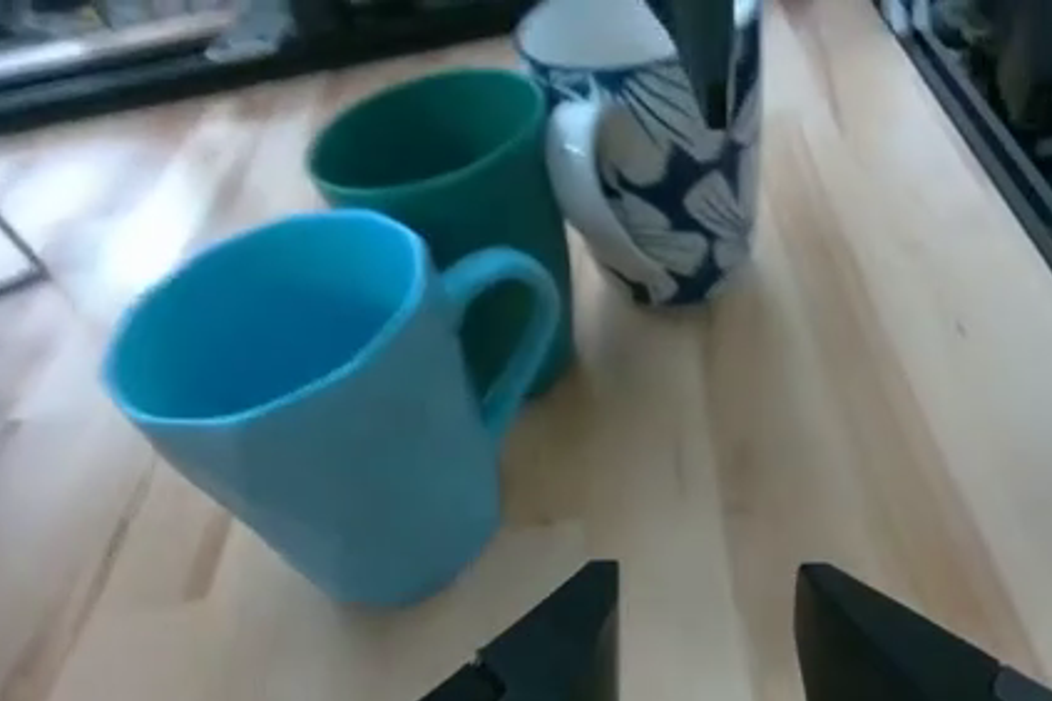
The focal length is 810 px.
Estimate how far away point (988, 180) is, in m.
0.362
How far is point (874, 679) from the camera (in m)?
0.079
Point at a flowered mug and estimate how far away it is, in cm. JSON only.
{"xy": [655, 175], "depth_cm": 27.0}
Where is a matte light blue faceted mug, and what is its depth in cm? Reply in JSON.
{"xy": [284, 361], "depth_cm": 25.6}
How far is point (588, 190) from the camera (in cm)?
26.0
